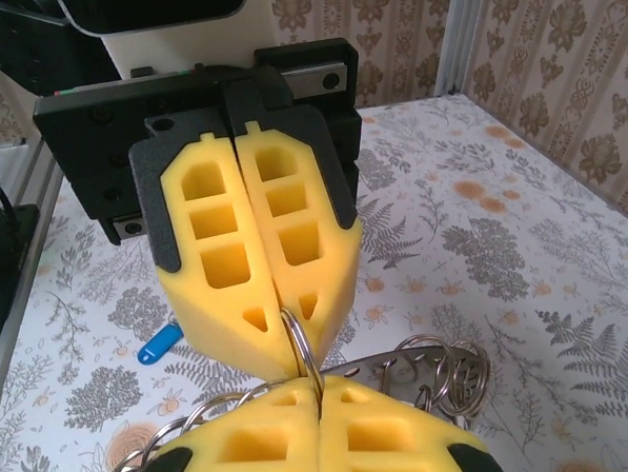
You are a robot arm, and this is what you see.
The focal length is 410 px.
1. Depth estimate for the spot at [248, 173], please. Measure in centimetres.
10.7 centimetres.
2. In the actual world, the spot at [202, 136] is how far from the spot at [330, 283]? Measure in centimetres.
5.3 centimetres.
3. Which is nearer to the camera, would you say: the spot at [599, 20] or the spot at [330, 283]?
The spot at [330, 283].
